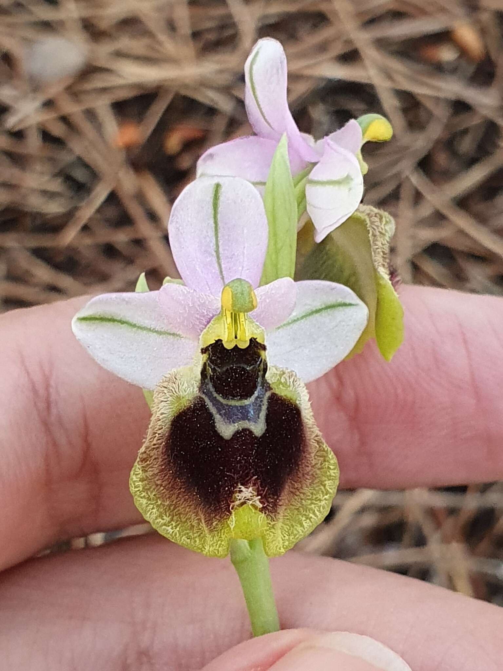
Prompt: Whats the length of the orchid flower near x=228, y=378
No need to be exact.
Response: approximately 0.02 m

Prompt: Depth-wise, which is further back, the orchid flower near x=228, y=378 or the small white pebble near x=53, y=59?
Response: the small white pebble

